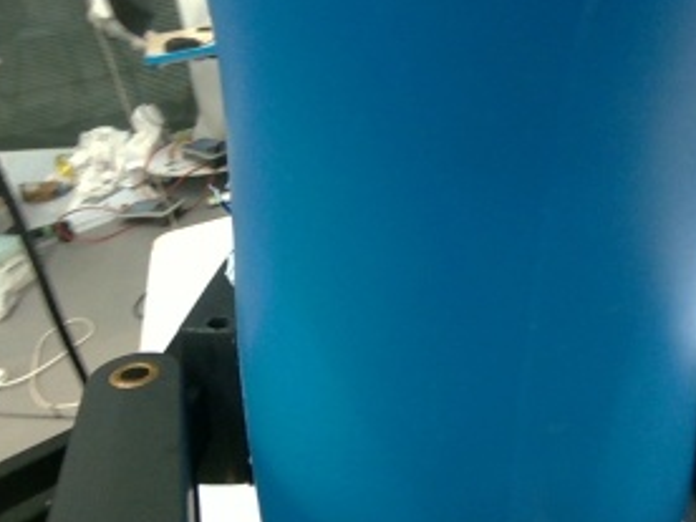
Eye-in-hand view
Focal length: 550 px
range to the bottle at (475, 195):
1.8 inches
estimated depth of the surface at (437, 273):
1.9 inches
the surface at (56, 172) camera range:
132.9 inches
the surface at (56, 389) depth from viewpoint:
63.6 inches
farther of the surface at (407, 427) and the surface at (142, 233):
The surface at (142, 233)
